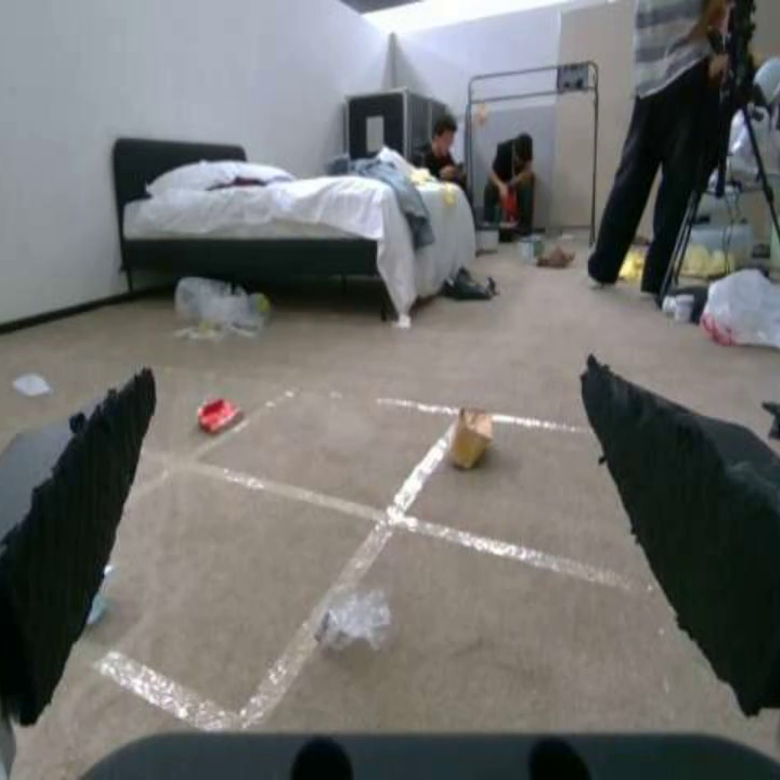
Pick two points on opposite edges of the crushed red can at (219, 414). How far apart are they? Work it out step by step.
Physical span ≈ 12.6 cm
Opposite edges: (200, 424), (236, 406)
Apparent span = √((236 − 200)² + (424 − 406)²) = 40 px
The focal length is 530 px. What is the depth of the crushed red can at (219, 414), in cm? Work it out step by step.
Depth = focal length × physical span / apparent span = 530 × 12.6 / 40 = 166.9 cm
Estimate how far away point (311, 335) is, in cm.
261.2
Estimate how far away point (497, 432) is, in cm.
149.5
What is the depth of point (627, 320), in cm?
258.2
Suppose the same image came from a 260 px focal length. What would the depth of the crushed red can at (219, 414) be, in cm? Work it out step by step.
Depth = focal length × physical span / apparent span = 260 × 12.6 / 40 = 81.9 cm
